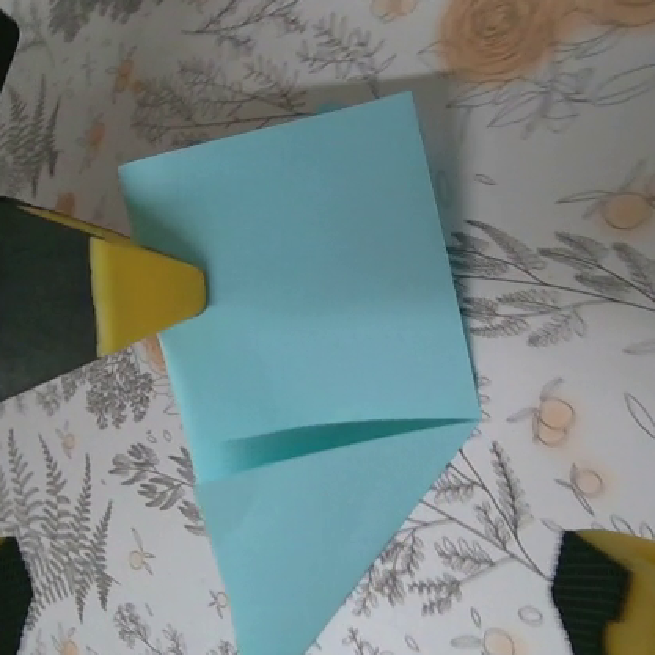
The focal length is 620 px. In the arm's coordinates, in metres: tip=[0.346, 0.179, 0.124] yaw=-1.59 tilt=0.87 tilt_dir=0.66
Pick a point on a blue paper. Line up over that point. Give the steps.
Blue paper: at (321, 376)
Spot straight below the gripper: (512, 505)
Offset right in the image ≈ -0.051 m
Offset up in the image ≈ 0.041 m
Image right, in the arm's axes = (cos(yaw), sin(yaw)) = (cos(-1.59), sin(-1.59)) = (-0.019, -1.000)
Image up, in the arm's axes = (-sin(yaw), cos(yaw)) = (1.000, -0.019)
Move = offset right × image right + offset up × image up = -0.051 × (-0.019, -1.000) + 0.041 × (1.000, -0.019) = (0.042, 0.050) m
New position = tip + move = (0.346, 0.179) + (0.042, 0.050) = (0.388, 0.229) m
Length of the move = √(0.042² + 0.050²) = 0.065 m
Lined up already (within 0.02 m)? 0.065 ≥ 0.02, so no
